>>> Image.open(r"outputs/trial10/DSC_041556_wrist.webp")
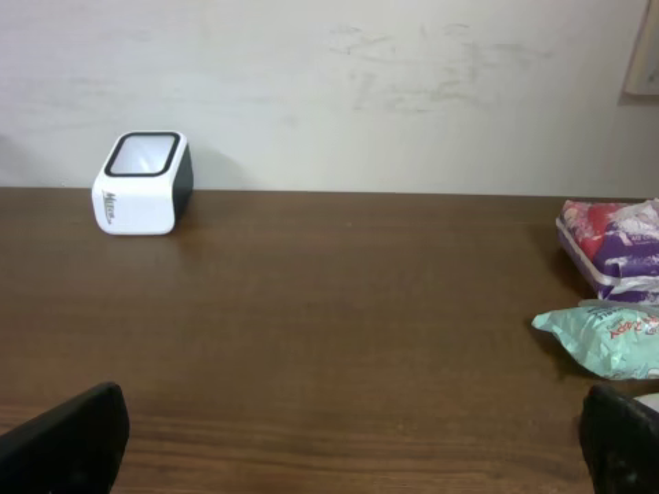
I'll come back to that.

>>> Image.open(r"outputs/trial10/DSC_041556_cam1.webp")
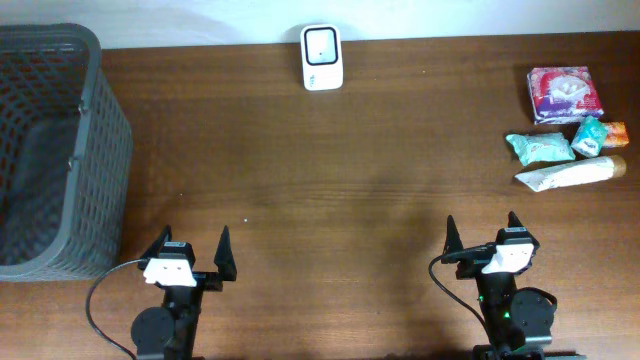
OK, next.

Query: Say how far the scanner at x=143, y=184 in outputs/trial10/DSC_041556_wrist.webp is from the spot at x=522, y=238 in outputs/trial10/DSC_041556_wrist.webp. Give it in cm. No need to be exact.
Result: 44 centimetres
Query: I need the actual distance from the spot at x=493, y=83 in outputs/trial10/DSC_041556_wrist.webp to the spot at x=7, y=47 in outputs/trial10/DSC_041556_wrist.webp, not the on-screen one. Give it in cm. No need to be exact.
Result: 61 centimetres
